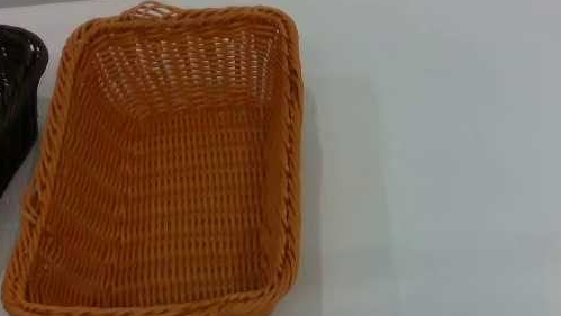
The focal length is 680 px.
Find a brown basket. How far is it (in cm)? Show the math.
Pixel: (161, 202)
Endpoints: (37, 167), (299, 178)
Apparent size = √((299 - 37)² + (178 - 167)²) = 262 px
Physical size ≈ 20.8 cm
Depth = focal length · physical size / apparent size = 680 · 20.8 / 262 = 54.0 cm
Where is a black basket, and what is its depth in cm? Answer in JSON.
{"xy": [18, 50], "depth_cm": 62.2}
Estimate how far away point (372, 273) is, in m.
0.55
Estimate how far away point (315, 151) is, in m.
0.63
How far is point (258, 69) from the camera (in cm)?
64.0
